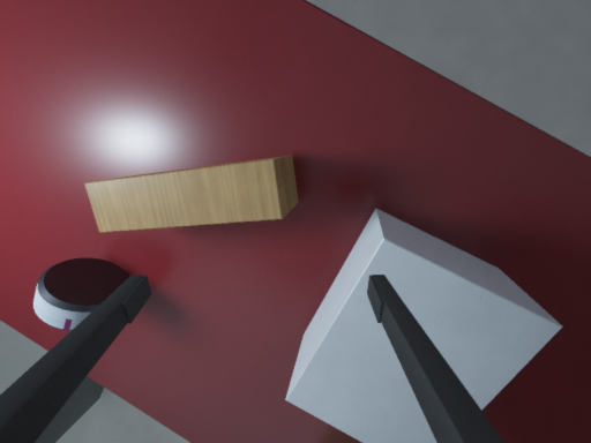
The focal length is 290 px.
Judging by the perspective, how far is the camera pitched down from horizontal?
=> 70 degrees
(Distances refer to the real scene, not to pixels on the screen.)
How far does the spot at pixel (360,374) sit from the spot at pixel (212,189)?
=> 18.4 cm
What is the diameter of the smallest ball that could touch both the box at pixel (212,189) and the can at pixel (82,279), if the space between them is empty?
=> 7.9 cm
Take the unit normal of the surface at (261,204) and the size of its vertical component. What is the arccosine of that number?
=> 0 degrees
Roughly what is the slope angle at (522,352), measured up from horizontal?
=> 0 degrees
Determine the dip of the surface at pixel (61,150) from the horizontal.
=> 0 degrees
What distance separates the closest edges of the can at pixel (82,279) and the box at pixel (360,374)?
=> 19.9 cm
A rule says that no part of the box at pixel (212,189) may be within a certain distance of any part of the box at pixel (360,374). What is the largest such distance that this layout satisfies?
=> 6.9 cm
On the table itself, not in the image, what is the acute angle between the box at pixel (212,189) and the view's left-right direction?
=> 7 degrees
